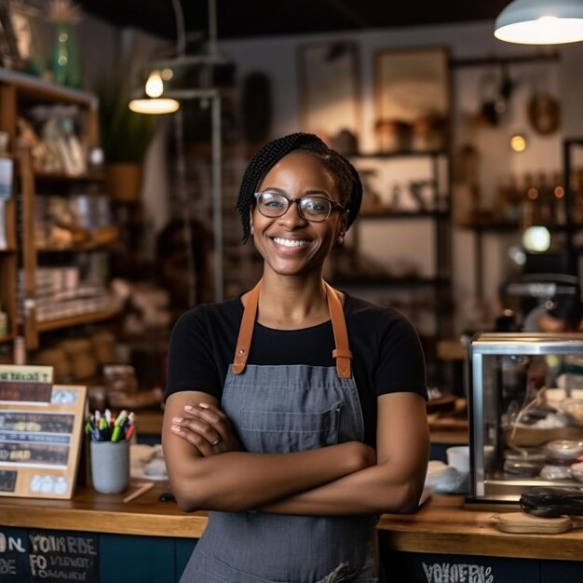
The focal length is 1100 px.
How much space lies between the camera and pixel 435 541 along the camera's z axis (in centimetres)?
249

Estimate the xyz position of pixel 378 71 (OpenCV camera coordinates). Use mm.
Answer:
(706, -1786, 8906)

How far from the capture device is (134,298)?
23.2ft

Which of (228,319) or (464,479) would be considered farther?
(464,479)

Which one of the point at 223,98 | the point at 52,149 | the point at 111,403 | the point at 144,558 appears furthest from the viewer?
the point at 223,98

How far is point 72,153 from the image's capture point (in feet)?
20.0

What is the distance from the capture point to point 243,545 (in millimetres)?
2221

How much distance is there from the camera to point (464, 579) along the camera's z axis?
8.27 ft

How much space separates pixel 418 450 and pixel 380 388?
0.14 m

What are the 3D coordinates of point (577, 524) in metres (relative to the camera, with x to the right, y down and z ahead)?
(0.66, 0.53, 2.52)

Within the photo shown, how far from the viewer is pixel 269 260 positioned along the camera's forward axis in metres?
2.24

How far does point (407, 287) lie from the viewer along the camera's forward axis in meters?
8.84

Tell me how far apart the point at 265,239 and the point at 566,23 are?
1.68 metres

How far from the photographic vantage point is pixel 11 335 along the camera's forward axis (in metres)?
5.39

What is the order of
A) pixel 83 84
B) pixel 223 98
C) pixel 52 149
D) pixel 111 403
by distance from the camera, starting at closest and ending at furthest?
pixel 111 403, pixel 52 149, pixel 83 84, pixel 223 98

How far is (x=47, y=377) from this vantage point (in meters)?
2.97

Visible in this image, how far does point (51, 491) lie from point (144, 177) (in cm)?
588

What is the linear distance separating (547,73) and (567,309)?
4449mm

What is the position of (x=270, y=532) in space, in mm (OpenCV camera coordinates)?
(-42, 482, 2199)

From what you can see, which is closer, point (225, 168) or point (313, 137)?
point (313, 137)

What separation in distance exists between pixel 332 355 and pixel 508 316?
189cm

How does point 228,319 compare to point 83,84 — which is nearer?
point 228,319

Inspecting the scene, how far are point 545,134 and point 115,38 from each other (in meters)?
3.42
